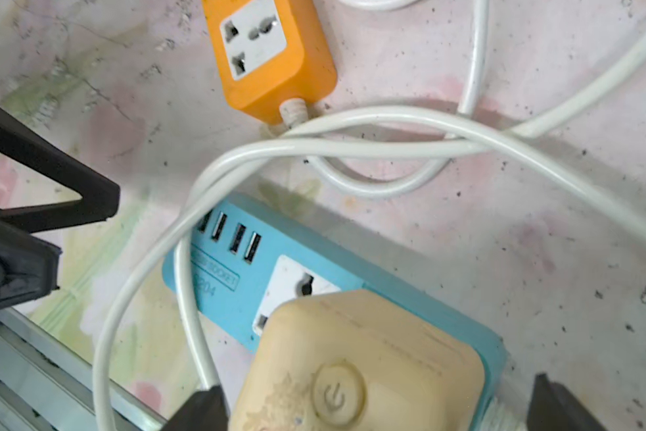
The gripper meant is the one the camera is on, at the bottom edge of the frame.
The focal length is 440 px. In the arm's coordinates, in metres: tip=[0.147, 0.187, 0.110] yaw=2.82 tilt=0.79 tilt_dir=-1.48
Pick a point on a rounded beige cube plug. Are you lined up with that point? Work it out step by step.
Rounded beige cube plug: at (341, 429)
Spot straight below the gripper: (392, 399)
Error right in the picture ~ -0.013 m
Error up in the picture ~ -0.008 m
Picture right, in the arm's axes = (cos(yaw), sin(yaw)) = (cos(2.82), sin(2.82)) = (-0.949, 0.316)
Picture up, in the arm's axes = (-sin(yaw), cos(yaw)) = (-0.316, -0.949)
Move = error right * picture right + error up * picture up = -0.013 * (-0.949, 0.316) + (-0.008) * (-0.316, -0.949) = (0.015, 0.003) m
Goal = tip + move = (0.147, 0.187) + (0.015, 0.003) = (0.162, 0.190) m
Length of the move = sqrt(0.015**2 + 0.003**2) = 0.015 m
Lined up (within 0.02 m)? 0.015 < 0.02, so yes
